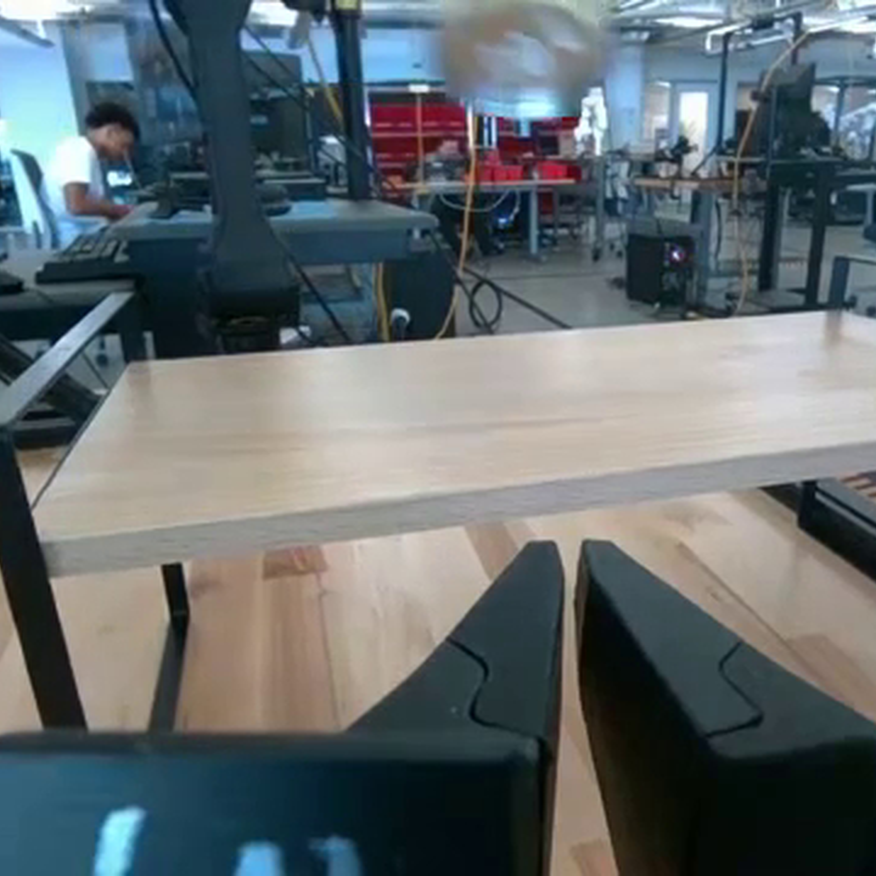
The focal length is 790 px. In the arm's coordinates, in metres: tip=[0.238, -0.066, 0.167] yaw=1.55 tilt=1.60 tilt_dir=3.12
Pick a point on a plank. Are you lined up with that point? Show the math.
Plank: at (244, 453)
Going straight down, the gripper lands at: (558, 860)
Offset right in the picture ≈ -0.099 m
Offset up in the picture ≈ 0.168 m
Picture right, in the arm's axes = (cos(yaw), sin(yaw)) = (cos(1.55), sin(1.55)) = (0.021, 1.000)
Picture up, in the arm's axes = (-sin(yaw), cos(yaw)) = (-1.000, 0.021)
Move = offset right * picture right + offset up * picture up = -0.099 * (0.021, 1.000) + 0.168 * (-1.000, 0.021) = (-0.170, -0.095) m
New position = tip + move = (0.238, -0.066) + (-0.170, -0.095) = (0.068, -0.161) m
Distance to move = sqrt((-0.170)^2 + (-0.095)^2) = 0.195 m
Lined up (within 0.02 m)? 0.195 >= 0.02, so no
